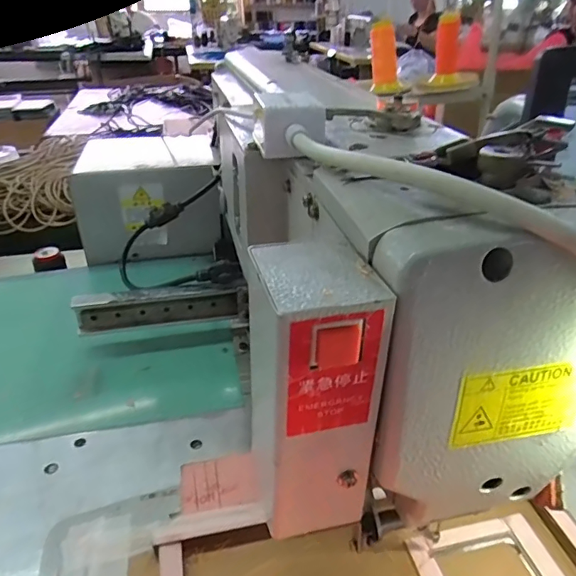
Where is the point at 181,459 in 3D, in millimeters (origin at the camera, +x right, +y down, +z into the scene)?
(-86, 139, 397)

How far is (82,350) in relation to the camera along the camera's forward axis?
19.95 inches

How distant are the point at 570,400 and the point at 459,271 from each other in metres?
0.09

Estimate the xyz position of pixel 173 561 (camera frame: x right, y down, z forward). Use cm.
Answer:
(-7.5, 17.8, 31.9)

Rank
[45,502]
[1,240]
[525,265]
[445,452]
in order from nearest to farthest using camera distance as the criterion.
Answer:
[525,265] → [445,452] → [45,502] → [1,240]

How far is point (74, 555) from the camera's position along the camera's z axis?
33.2 cm

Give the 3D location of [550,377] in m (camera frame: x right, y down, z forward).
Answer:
(0.107, 0.037, 0.199)

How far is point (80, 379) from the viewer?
1.592ft

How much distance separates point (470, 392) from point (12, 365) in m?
0.45

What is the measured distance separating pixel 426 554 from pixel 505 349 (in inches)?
8.46

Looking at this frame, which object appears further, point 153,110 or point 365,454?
point 153,110

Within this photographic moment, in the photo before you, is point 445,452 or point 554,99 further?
point 554,99

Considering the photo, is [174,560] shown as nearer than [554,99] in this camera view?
Yes

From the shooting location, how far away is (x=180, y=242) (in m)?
0.70

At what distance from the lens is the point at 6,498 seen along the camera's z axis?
1.217ft

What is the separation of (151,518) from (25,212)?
78.2cm

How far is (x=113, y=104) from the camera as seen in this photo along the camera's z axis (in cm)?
165.8

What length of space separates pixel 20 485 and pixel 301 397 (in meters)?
0.31

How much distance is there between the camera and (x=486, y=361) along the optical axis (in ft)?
0.62

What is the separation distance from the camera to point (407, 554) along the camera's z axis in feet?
1.10

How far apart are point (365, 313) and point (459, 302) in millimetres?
36

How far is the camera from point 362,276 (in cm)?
18.2

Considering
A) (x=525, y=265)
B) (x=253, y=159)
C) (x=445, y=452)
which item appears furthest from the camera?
(x=253, y=159)
